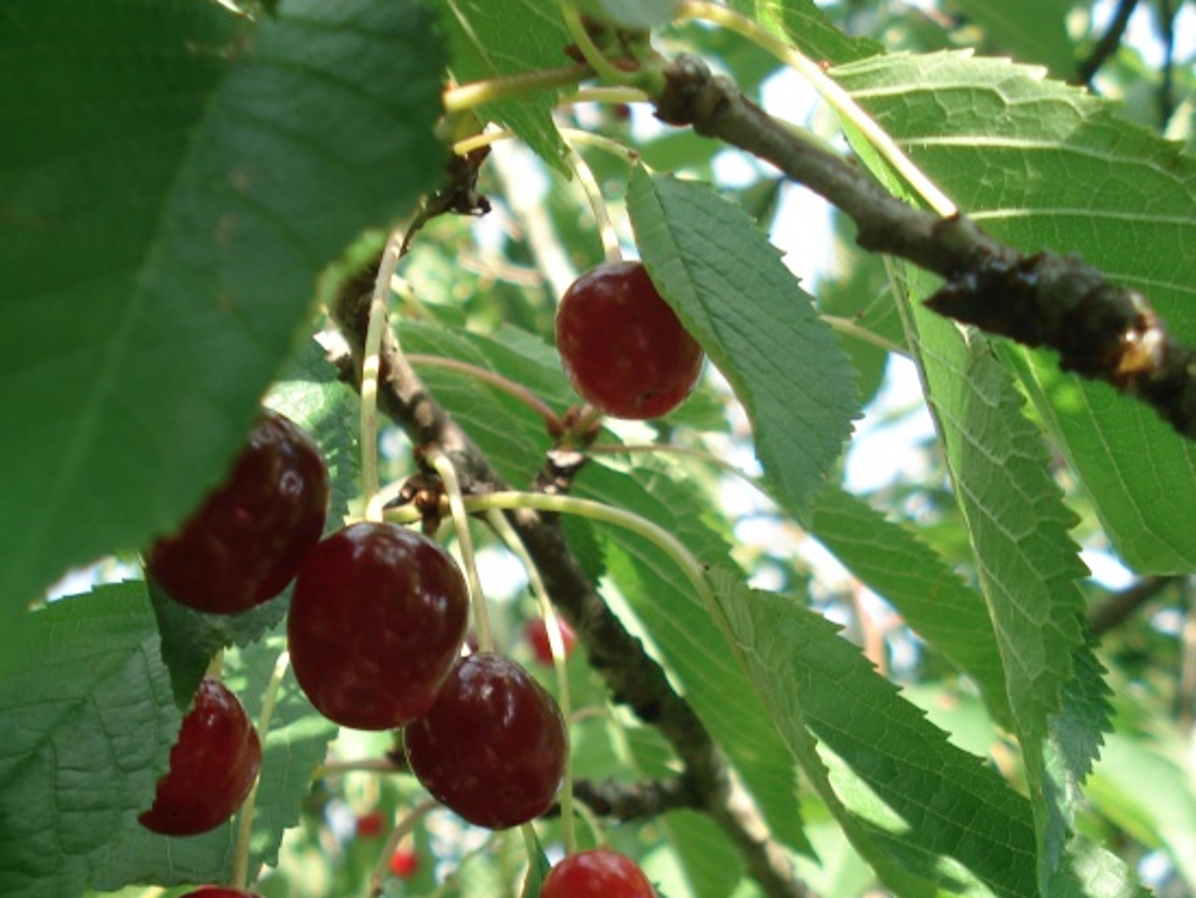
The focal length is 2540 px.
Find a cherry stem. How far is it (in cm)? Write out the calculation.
Location: (555, 668)
Edges: (503, 516), (577, 846)
Size in the image = sqrt((577 - 503)^2 + (846 - 516)^2) = 338 px
Physical size ≈ 3.9 cm
Distance from the camera = focal length * physical size / size in the image = 2540 * 3.9 / 338 = 29.3 cm
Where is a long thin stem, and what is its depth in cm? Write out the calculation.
Location: (829, 98)
Edges: (681, 1), (957, 207)
Size in the image = sqrt((957 - 681)^2 + (207 - 1)^2) = 344 px
Physical size ≈ 3.5 cm
Distance from the camera = focal length * physical size / size in the image = 2540 * 3.5 / 344 = 25.8 cm
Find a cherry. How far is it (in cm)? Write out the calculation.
Location: (375, 625)
Edges: (353, 727), (394, 527)
Size in the image = sqrt((394 - 353)^2 + (727 - 527)^2) = 204 px
Physical size ≈ 1.9 cm
Distance from the camera = focal length * physical size / size in the image = 2540 * 1.9 / 204 = 23.7 cm
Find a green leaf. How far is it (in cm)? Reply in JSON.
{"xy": [138, 205], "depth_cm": 18.7}
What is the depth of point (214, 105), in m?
0.195
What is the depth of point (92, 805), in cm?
25.0
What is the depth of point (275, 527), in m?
0.227
